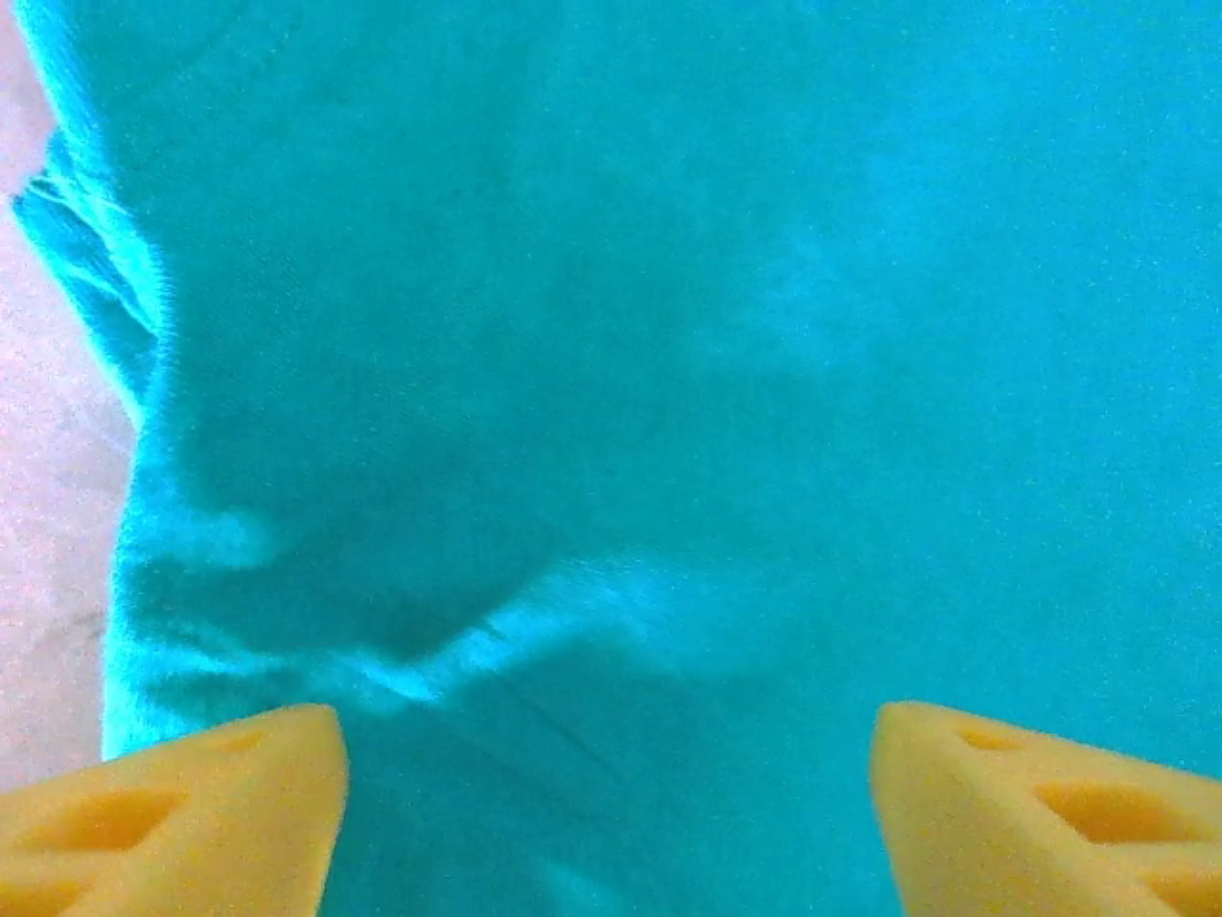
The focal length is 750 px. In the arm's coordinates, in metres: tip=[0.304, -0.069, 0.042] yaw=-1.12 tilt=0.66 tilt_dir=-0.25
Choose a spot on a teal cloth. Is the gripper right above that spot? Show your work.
Teal cloth: pixel (638, 390)
Spot straight below the gripper: (540, 701)
Error right in the picture ≈ 0.016 m
Error up in the picture ≈ 0.048 m
Picture right, in the arm's axes = (cos(yaw), sin(yaw)) = (cos(-1.12), sin(-1.12)) = (0.436, -0.900)
Picture up, in the arm's axes = (-sin(yaw), cos(yaw)) = (0.900, 0.436)
Move = error right × picture right + error up × picture up = 0.016 × (0.436, -0.900) + 0.048 × (0.900, 0.436) = (0.050, 0.007) m
Target = tip + move = (0.304, -0.069) + (0.050, 0.007) = (0.354, -0.062) m
Length of the move = √(0.050² + 0.007²) = 0.050 m
Lined up (within 0.02 m)? 0.050 ≥ 0.02, so no
